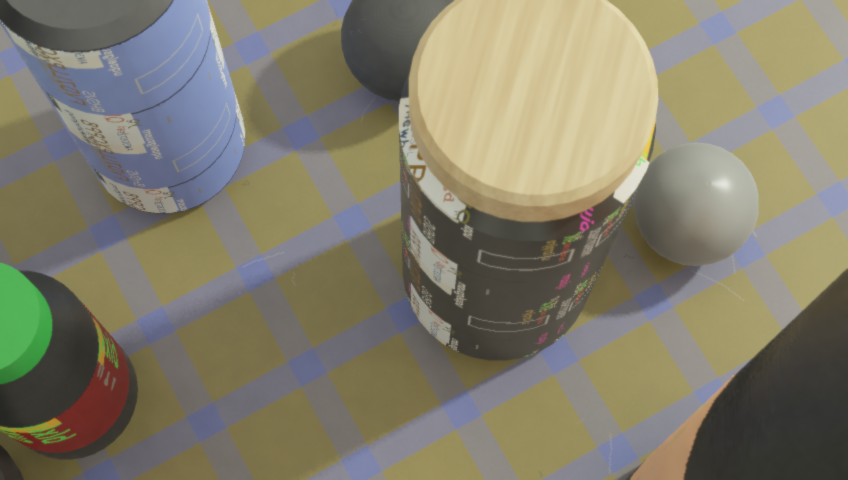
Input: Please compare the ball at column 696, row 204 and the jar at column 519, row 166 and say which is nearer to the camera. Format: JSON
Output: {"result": "jar"}
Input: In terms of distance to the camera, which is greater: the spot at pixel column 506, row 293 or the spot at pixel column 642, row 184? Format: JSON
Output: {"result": "spot at pixel column 642, row 184"}
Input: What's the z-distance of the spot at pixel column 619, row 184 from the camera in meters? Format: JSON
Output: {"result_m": 0.320}
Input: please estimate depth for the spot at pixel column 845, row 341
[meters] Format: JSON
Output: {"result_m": 0.208}
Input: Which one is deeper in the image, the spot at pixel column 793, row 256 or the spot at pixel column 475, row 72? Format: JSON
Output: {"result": "spot at pixel column 793, row 256"}
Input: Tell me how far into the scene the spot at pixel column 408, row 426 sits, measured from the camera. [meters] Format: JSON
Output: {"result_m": 0.447}
